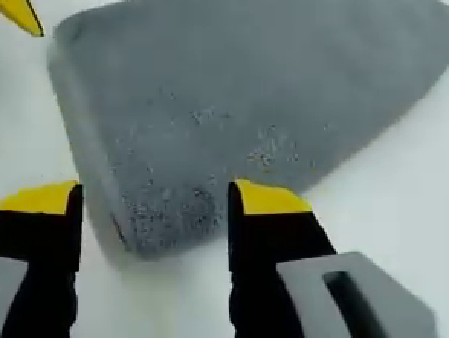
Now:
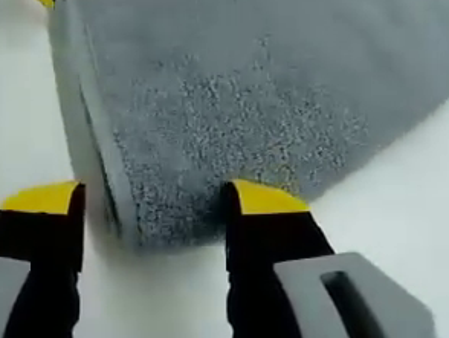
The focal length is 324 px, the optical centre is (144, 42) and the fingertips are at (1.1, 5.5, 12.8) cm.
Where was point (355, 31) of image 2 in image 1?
[322, 50]
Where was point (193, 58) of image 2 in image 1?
[177, 95]
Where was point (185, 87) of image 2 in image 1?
[171, 118]
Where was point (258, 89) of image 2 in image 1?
[236, 111]
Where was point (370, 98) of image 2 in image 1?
[340, 108]
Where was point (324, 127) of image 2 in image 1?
[298, 137]
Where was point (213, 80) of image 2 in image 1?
[195, 109]
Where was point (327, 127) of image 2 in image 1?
[301, 136]
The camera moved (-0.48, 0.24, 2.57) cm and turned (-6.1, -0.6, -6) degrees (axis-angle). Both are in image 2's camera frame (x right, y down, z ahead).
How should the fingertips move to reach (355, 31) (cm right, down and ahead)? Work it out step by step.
Match in image 1: (322, 50)
Lens distortion: too large to triangulate
Estimated depth ≈ 17.2 cm
Right of the camera ≈ 13.2 cm
Down from the camera ≈ -0.7 cm
Offset = (right, down, depth) - fingertips = (13.2, -0.7, 17.2) - (1.1, 5.5, 12.8) = (12.1, -6.2, 4.4) cm
Is that point where the fingertips would close? no
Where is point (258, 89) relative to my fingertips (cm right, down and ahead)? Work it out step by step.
Match in image 1: (236, 111)
Lens distortion: small
Without the rotation = (236, 111) rotated by (6.1, 0.6, 6) degrees = (232, 85)
Disparity in x = 232 - 258 = -26 px
Pixels from centre = 232 - 144 = 88 px
Depth = (focal length · move right - pixels from centre · move ahead) / disparity = (324 · (-0.48) - 88 · 2.57) / (-26) = (-155.52 - 226.16) / (-26) = -381.68 / (-26) = 14.7 cm
Right of the camera ≈ 5.5 cm
Down from the camera ≈ 2.3 cm
Offset = (right, down, depth) - fingertips = (5.5, 2.3, 14.7) - (1.1, 5.5, 12.8) = (4.4, -3.2, 1.9) cm
Is that point where the fingertips would close? no
